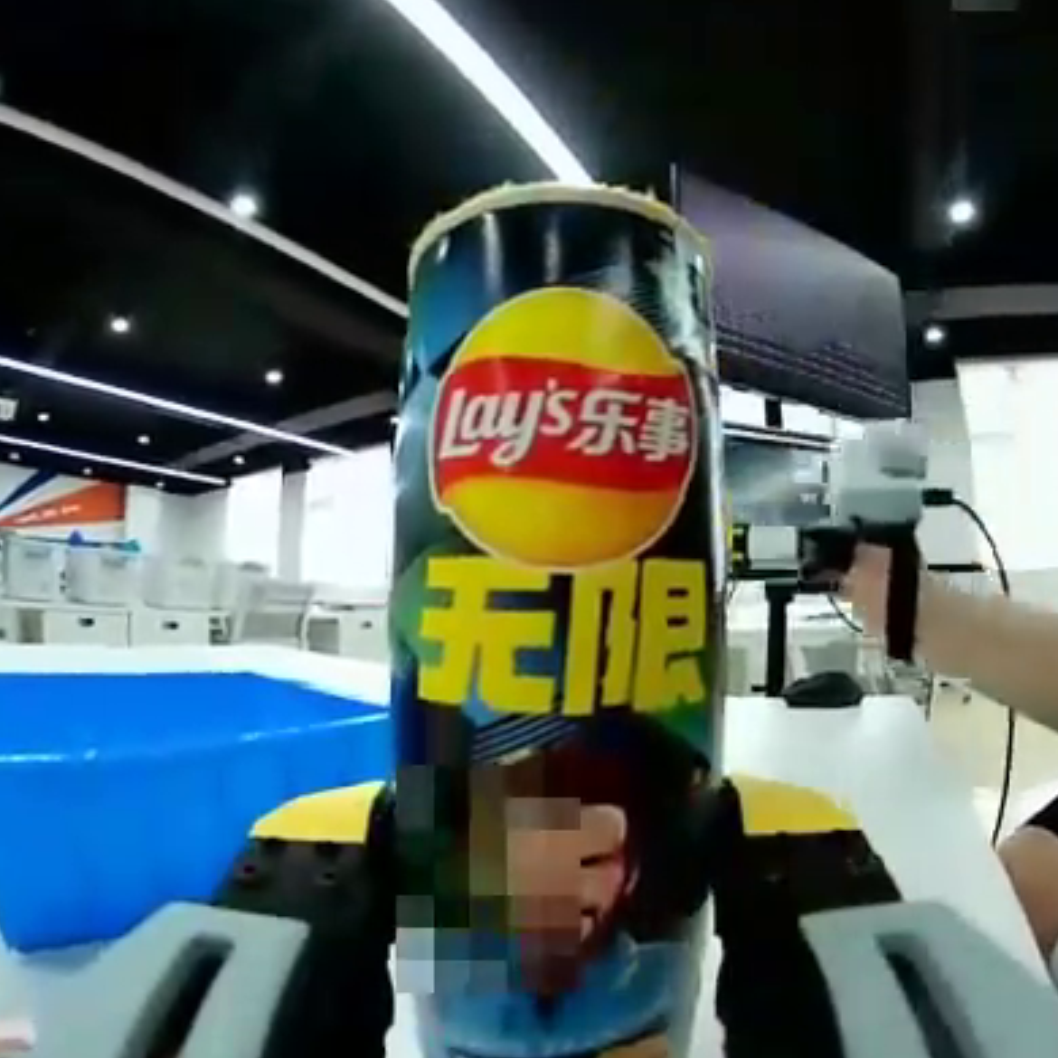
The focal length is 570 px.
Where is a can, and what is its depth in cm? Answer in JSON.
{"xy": [557, 457], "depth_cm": 7.7}
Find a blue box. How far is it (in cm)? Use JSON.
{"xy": [112, 790], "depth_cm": 12.7}
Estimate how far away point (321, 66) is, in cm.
169.6
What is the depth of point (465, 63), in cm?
147.2
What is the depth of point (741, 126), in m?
2.08
